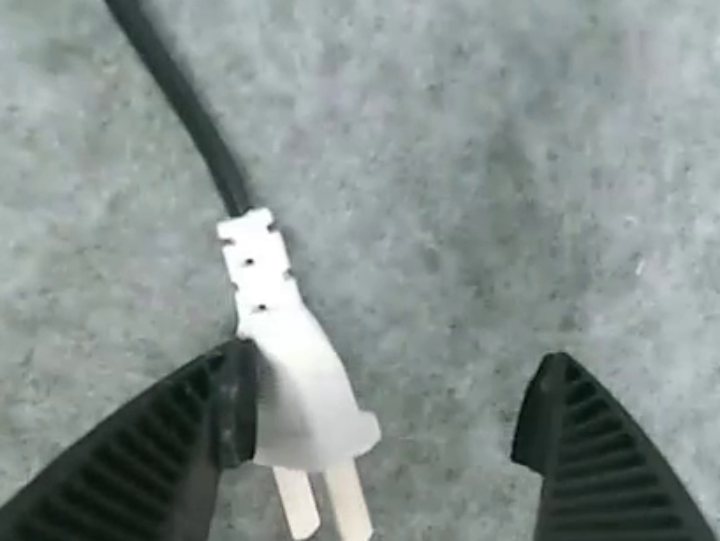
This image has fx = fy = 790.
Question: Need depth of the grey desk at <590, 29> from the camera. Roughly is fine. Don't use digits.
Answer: thirteen centimetres

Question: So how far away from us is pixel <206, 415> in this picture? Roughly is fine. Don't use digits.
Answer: eleven centimetres

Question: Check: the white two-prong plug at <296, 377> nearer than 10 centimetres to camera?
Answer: no

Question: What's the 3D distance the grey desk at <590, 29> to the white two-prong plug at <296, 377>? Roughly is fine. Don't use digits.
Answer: eight centimetres

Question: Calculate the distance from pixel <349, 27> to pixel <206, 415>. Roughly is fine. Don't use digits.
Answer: six centimetres

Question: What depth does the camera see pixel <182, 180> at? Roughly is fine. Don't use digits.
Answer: twelve centimetres

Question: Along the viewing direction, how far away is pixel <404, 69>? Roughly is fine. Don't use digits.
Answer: twelve centimetres

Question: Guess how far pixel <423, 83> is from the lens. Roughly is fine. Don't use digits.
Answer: thirteen centimetres

